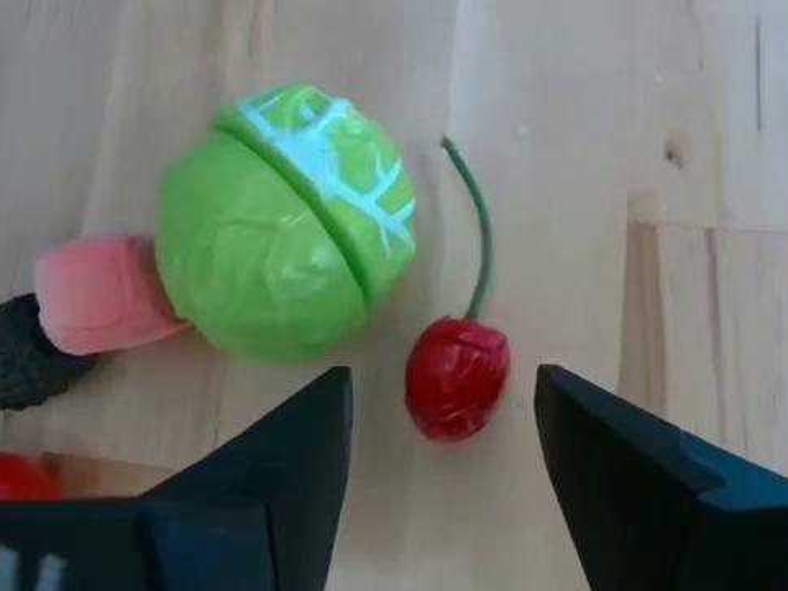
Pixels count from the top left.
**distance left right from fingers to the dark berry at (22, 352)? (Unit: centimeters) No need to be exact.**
Approximately 9 cm left.

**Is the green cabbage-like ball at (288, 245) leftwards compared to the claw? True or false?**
true

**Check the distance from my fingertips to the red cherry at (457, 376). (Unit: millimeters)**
Close to 4 mm.

